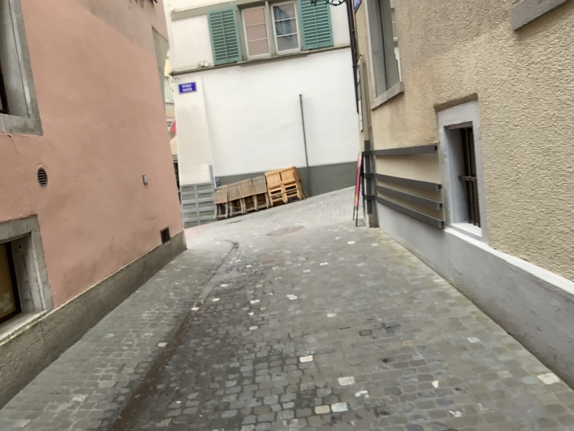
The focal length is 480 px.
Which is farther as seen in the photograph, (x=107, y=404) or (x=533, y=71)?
(x=107, y=404)

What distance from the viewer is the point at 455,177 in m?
4.30

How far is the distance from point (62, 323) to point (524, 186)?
12.2ft

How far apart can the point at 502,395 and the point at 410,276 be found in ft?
7.82

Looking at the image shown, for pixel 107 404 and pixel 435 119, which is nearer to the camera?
pixel 107 404

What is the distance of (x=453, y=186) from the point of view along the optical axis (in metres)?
4.33

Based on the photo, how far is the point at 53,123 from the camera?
449cm

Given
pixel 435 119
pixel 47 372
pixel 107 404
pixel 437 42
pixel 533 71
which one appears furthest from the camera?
pixel 435 119

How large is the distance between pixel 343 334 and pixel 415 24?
3028 millimetres

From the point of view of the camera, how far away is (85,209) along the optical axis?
4.90 m

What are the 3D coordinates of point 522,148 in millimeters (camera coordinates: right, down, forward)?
(1428, -401, 2859)

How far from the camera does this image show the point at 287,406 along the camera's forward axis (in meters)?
2.81

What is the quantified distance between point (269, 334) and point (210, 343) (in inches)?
19.3

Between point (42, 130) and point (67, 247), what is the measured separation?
3.50 feet

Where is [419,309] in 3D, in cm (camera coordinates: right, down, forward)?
(113, 78, 397)

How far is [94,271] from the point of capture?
4887 mm

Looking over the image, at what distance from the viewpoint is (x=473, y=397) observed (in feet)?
8.56

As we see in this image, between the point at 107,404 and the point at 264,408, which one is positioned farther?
the point at 107,404

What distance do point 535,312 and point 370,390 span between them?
1.06 meters

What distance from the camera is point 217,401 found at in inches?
118

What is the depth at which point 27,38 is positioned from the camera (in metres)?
4.07

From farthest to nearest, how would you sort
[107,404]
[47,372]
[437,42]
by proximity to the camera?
[437,42] > [47,372] > [107,404]

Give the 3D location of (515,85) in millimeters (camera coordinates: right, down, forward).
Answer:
(1389, -775, 2861)
